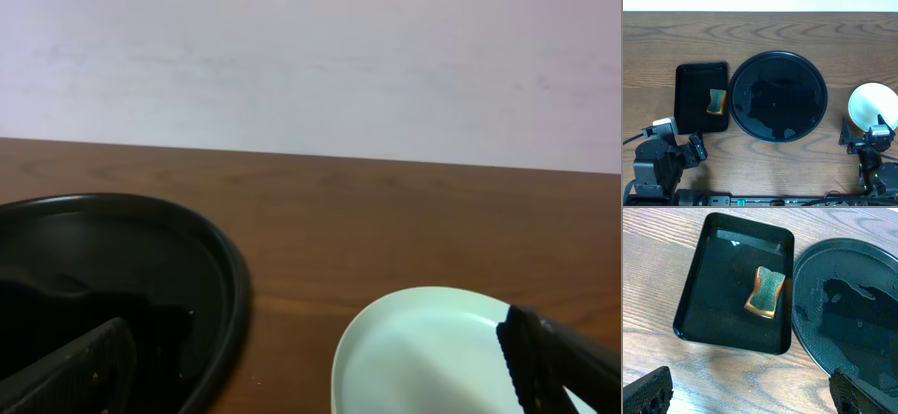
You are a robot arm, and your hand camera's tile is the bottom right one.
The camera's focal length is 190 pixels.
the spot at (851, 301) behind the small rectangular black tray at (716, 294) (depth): 6.5cm
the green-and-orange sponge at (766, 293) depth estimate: 33.3cm
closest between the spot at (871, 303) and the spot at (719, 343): The spot at (719, 343)
